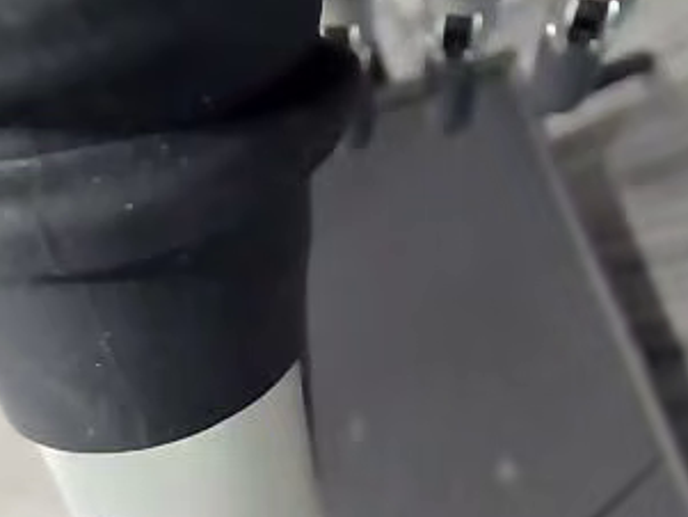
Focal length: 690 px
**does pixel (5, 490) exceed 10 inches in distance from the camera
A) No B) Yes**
B)

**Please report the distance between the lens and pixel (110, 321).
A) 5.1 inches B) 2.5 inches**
B)

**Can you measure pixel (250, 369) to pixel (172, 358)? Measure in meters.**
0.009 meters

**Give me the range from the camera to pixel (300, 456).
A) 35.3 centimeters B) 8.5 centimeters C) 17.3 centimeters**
B)

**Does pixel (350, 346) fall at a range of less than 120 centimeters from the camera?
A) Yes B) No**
A)

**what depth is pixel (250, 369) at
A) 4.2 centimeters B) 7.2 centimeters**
B)

